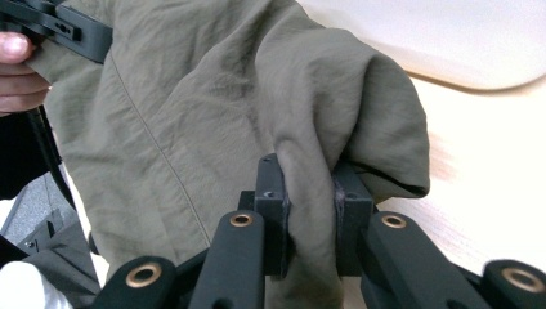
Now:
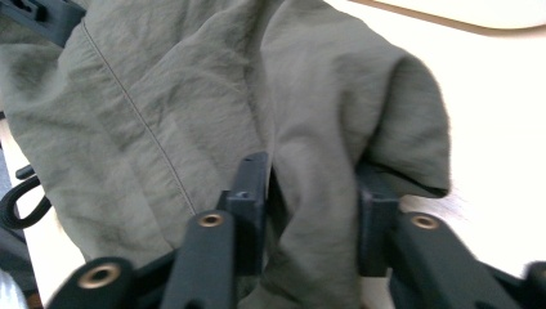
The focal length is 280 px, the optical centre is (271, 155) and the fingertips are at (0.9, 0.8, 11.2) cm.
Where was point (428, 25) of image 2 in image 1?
[429, 86]
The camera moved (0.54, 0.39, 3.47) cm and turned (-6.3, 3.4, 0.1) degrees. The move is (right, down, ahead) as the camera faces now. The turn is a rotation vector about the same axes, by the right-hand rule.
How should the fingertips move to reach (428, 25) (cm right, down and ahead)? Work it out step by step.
Match in image 1: (429, 86)
Lens distortion: small
Corrected for the turn = (429, 86) rotated by (6.3, -3.4, -0.1) degrees = (412, 55)
Disparity in y = 55 - 25 = 30 px
Pixels from centre = 55 - 155 = -100 px
Depth = (focal length · move down - pixels from centre · move ahead) / disparity = (280 · 0.39 - (-100) · 3.47) / 30 = (109.2 - (-347)) / 30 = 456.2 / 30 = 15.2 cm
Right of the camera = (x - centre x) · depth / focal length = (428 - 271) · 15.2 / 280 = 8.5 cm
Down from the camera = (y - centre y) · depth / focal length = (25 - 155) · 15.2 / 280 = -7.1 cm
Offset = (right, down, depth) - fingertips = (8.5, -7.1, 15.2) - (0.9, 0.8, 11.2) = (7.6, -7.9, 4.0) cm
Between the fingers? no
